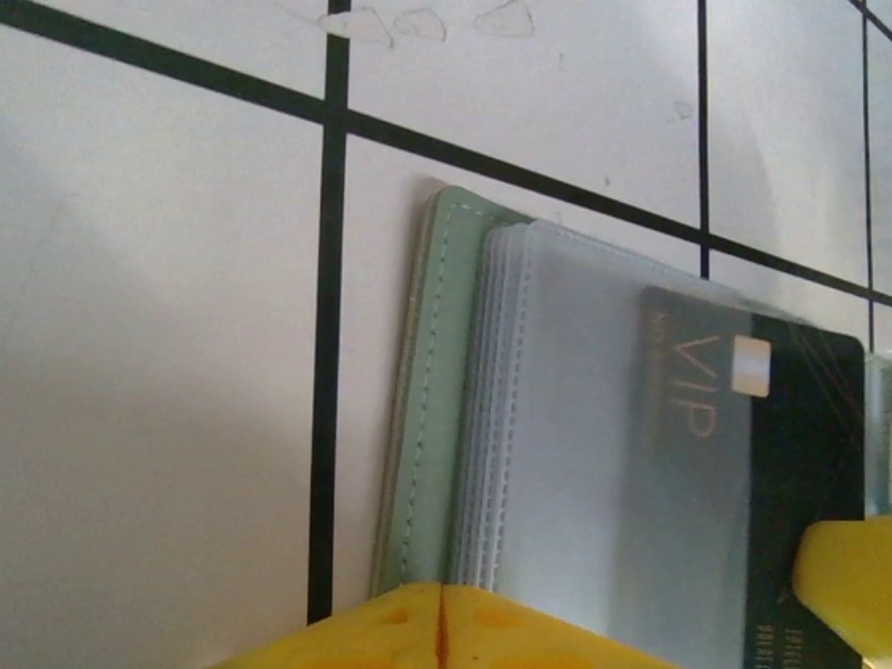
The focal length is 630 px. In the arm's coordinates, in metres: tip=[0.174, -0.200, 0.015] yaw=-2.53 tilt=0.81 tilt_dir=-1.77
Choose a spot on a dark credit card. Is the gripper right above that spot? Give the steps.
Dark credit card: pixel (770, 526)
Going straight down, the gripper lands at: (411, 603)
Offset right in the image ≈ 0.081 m
Offset up in the image ≈ 0.007 m
Image right, in the arm's axes = (cos(yaw), sin(yaw)) = (cos(-2.53), sin(-2.53)) = (-0.819, -0.574)
Image up, in the arm's axes = (-sin(yaw), cos(yaw)) = (0.574, -0.819)
Move = offset right × image right + offset up × image up = 0.081 × (-0.819, -0.574) + 0.007 × (0.574, -0.819) = (-0.062, -0.052) m
New position = tip + move = (0.174, -0.200) + (-0.062, -0.052) = (0.112, -0.252) m
Distance to move = √((-0.062)² + (-0.052)²) = 0.081 m
Lined up (within 0.02 m)? 0.081 ≥ 0.02, so no
